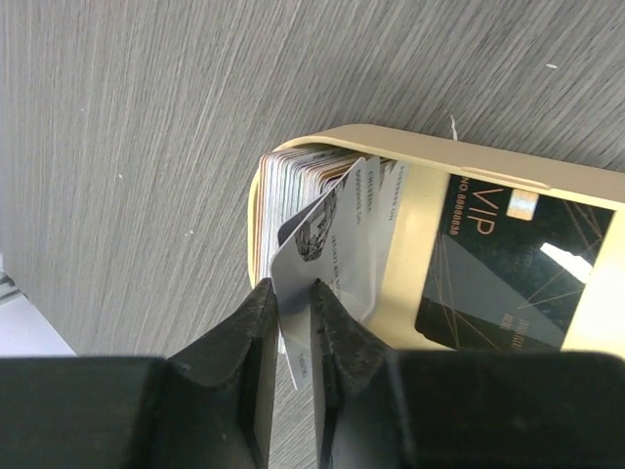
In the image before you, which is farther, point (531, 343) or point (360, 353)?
point (531, 343)

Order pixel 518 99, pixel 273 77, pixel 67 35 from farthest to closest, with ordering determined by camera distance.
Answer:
pixel 67 35 > pixel 273 77 > pixel 518 99

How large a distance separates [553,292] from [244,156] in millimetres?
159

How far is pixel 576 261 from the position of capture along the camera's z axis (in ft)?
0.52

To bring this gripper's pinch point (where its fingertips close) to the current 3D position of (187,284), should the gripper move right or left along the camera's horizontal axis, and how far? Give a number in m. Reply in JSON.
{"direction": "left", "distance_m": 0.083}

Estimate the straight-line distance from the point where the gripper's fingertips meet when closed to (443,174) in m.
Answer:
0.08

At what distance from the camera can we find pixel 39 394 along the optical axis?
0.03m

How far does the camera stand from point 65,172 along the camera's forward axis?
0.33 m

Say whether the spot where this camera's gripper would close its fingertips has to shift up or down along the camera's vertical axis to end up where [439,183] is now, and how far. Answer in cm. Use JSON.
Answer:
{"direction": "up", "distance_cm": 4.0}

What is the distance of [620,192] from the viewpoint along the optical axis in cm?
12.0

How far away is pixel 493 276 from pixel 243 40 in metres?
0.16

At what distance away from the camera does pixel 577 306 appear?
0.539 feet

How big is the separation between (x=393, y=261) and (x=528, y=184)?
8.4 cm

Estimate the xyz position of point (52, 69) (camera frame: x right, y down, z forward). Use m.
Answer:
(-0.187, -0.118, 0.295)

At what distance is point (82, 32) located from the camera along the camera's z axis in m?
0.26

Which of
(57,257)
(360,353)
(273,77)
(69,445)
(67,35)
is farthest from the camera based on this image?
(57,257)

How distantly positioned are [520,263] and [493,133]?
2.06 inches

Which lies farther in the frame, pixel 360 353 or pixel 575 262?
pixel 575 262

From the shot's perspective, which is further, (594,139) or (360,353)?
(594,139)

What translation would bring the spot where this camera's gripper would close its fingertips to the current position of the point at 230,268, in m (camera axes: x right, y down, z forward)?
(-0.045, 0.003, 0.119)

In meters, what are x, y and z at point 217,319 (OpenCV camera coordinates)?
(-0.068, 0.061, 0.297)

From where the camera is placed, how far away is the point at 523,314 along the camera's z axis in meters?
0.18

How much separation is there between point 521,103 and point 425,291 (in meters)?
0.09

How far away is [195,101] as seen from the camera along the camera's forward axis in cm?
23.4

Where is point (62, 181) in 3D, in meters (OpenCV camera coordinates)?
(-0.207, -0.044, 0.342)

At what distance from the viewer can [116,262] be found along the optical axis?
1.117ft

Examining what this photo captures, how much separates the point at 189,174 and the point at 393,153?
0.512ft
